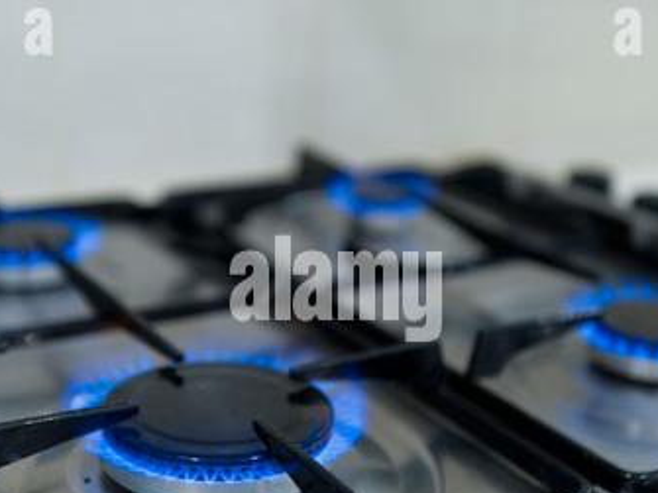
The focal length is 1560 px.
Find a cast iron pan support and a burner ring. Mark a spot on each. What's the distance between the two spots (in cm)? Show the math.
Cast iron pan support: at (8, 446), depth ≈ 63.5 cm
Burner ring: at (211, 435), depth ≈ 64.8 cm
Difference across the image ≈ 8.1 cm
Depth difference = 64.8 - 63.5 = 1.3 cm
Total distance = √(difference across the image² + depth difference²) = √(8.1² + 1.3²) = 8.2 cm
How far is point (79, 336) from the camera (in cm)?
79.3
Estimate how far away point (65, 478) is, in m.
0.667
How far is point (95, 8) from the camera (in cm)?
96.8
